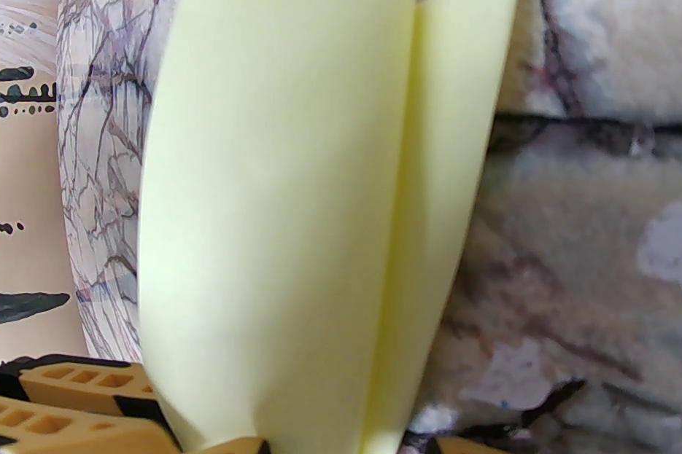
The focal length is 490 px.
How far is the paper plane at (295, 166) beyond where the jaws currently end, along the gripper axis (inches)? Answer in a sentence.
Counting only the direction the gripper points, the paper plane at (295, 166) is ahead of the jaw tips by 0.4 inches.
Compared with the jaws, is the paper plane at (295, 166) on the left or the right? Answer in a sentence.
To bring the tool in line with the paper plane at (295, 166), nudge it left.
